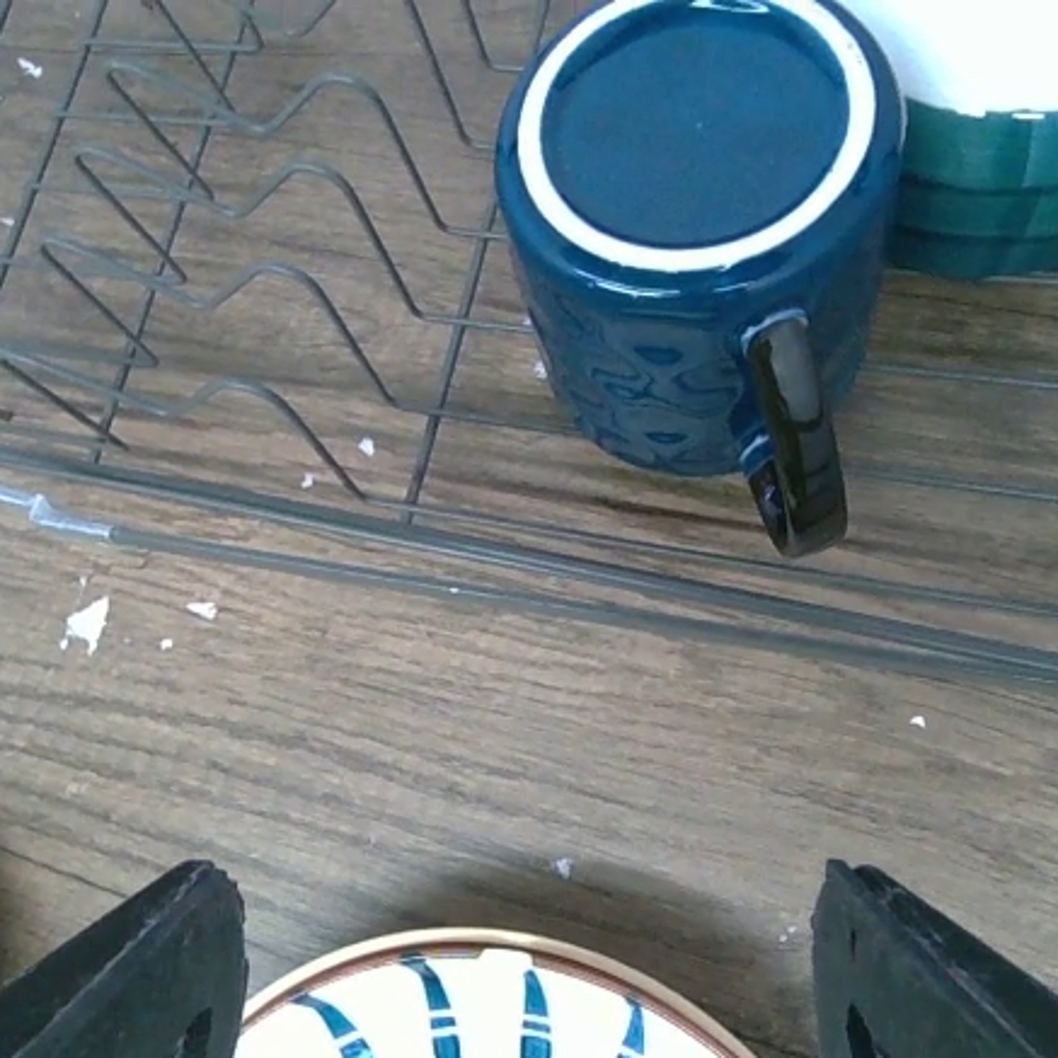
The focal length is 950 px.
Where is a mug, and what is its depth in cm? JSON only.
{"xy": [698, 151], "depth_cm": 18.6}
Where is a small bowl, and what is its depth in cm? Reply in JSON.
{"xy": [446, 1042], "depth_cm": 23.9}
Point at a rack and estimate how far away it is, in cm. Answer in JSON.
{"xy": [187, 291], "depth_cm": 33.8}
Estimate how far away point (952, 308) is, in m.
0.276
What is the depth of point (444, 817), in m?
0.276
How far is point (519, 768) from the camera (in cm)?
27.5
